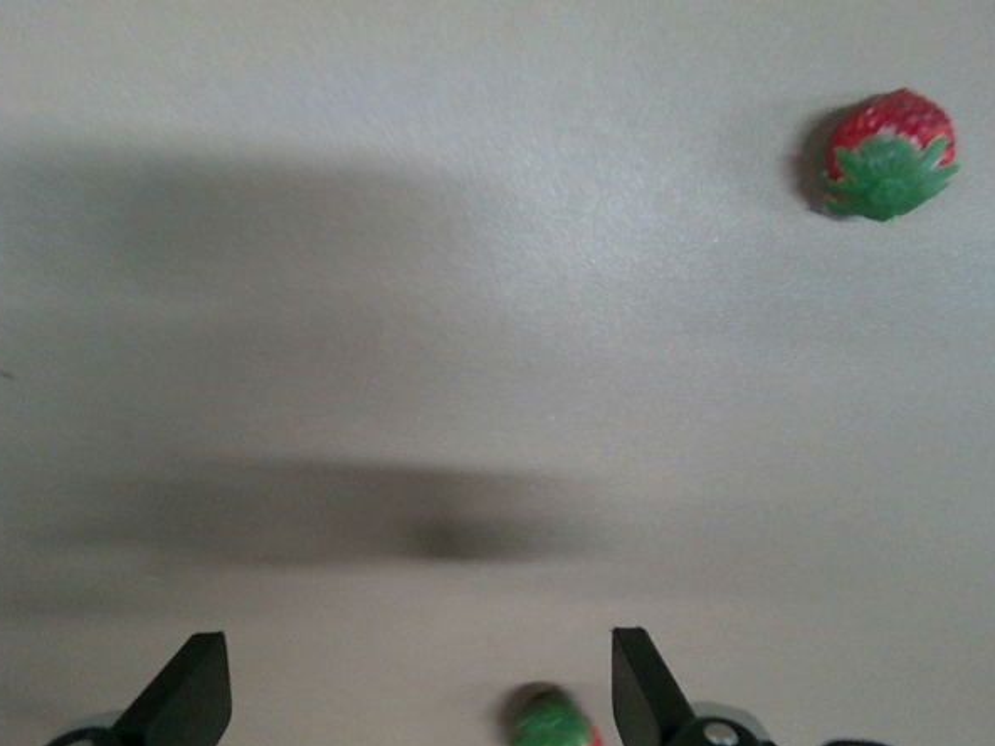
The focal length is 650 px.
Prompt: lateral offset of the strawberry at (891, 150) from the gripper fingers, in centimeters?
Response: right by 12.7

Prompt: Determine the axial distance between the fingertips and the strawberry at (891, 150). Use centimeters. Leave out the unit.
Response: 2.5

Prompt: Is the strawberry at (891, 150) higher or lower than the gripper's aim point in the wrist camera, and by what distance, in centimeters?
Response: up by 12.7

